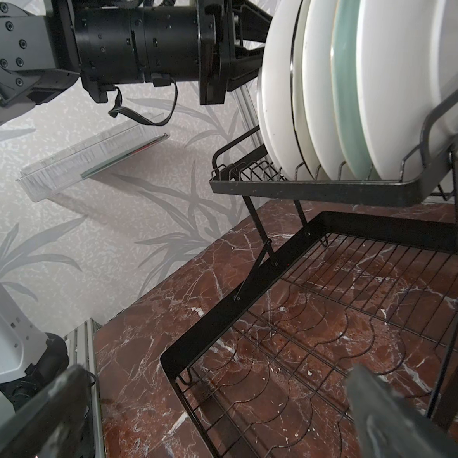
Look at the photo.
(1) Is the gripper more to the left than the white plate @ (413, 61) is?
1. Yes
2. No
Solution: 1
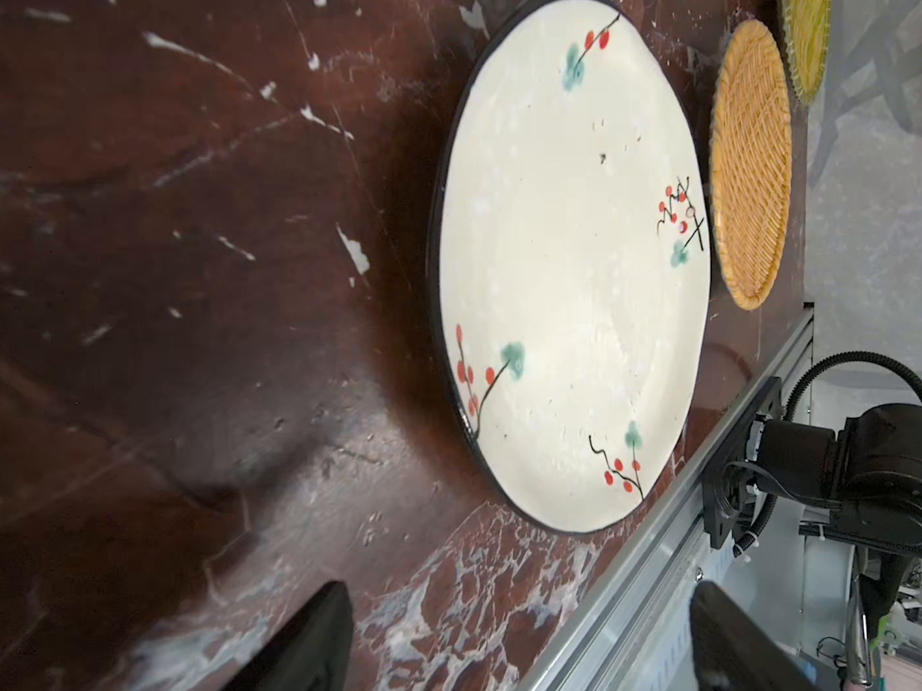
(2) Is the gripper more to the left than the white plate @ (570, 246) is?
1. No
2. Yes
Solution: 2
